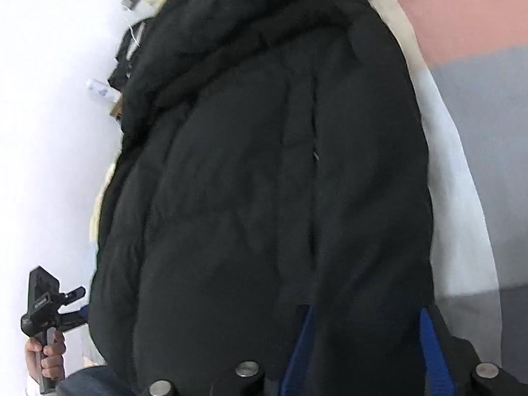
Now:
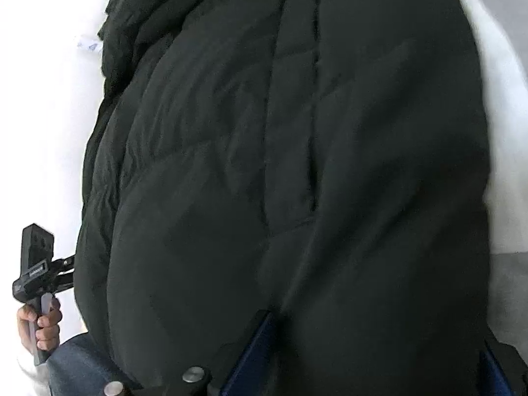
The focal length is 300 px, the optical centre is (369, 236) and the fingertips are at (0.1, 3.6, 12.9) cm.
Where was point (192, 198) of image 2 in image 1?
[221, 255]
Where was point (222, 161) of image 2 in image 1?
[245, 227]
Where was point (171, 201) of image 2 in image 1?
[202, 256]
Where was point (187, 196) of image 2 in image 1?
[216, 253]
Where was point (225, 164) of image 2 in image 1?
[247, 230]
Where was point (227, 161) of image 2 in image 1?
[249, 227]
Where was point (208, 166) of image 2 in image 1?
[233, 231]
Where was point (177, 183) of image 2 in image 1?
[203, 242]
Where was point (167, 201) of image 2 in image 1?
[198, 256]
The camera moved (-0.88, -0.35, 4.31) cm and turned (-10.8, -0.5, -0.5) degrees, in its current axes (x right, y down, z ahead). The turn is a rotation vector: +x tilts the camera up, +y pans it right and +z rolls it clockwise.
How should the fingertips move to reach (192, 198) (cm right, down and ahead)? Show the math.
In image 1: (221, 255)
Lens distortion: too large to triangulate
Estimated depth: about 13.4 cm
Right of the camera: about -9.1 cm
Down from the camera: about -2.0 cm
Offset = (right, down, depth) - fingertips = (-9.1, -2.0, 13.4) - (0.1, 3.6, 12.9) = (-9.2, -5.6, 0.5) cm
Between the fingers? no
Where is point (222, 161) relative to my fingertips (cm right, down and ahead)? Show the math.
In image 1: (245, 227)
Lens distortion: too large to triangulate
Estimated depth: about 13.6 cm
Right of the camera: about -7.4 cm
Down from the camera: about -3.8 cm
Offset = (right, down, depth) - fingertips = (-7.4, -3.8, 13.6) - (0.1, 3.6, 12.9) = (-7.5, -7.4, 0.7) cm
Between the fingers? no
